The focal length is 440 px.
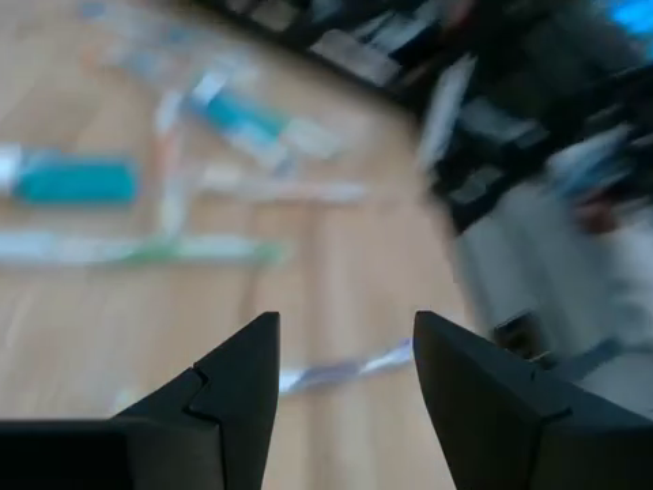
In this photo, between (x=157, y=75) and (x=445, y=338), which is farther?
(x=157, y=75)

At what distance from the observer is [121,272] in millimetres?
261

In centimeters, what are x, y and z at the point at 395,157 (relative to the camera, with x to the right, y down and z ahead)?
(8.5, -11.0, 56.2)

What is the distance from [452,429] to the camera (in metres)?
0.086

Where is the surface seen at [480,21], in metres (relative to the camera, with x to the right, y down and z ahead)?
(0.205, -0.298, 0.597)

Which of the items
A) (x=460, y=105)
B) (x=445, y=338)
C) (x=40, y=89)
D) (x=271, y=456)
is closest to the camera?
(x=445, y=338)

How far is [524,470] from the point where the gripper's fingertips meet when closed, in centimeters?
5.3

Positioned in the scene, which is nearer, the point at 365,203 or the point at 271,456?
the point at 271,456

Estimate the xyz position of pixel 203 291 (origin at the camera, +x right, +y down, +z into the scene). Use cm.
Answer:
(-8.0, 3.0, 28.2)

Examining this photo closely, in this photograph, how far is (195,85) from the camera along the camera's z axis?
0.440 metres

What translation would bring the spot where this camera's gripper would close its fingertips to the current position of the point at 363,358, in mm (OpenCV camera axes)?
(22, 60, 204)

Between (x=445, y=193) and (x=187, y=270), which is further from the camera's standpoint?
(x=445, y=193)

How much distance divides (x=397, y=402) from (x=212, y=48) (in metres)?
0.440

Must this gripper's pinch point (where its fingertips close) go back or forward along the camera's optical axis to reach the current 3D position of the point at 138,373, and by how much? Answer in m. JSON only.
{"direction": "forward", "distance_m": 0.117}

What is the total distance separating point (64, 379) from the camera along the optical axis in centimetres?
20.7

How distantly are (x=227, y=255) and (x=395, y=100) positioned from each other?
1.523 ft

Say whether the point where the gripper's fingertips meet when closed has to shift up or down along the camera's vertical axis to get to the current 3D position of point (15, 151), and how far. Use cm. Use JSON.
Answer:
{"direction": "up", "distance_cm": 8.2}

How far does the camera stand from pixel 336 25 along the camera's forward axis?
2.019ft

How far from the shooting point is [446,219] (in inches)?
20.39

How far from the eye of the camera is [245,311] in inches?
11.38

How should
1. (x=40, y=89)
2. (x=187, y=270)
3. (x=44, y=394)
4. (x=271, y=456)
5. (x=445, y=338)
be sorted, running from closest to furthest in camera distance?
1. (x=445, y=338)
2. (x=44, y=394)
3. (x=271, y=456)
4. (x=187, y=270)
5. (x=40, y=89)

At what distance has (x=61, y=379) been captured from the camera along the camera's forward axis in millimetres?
206

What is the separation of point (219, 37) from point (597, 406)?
0.581m

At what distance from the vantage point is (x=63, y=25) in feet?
1.306

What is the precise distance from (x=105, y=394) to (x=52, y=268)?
80 mm

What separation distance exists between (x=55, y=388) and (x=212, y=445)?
0.191 metres

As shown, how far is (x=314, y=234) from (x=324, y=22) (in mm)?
377
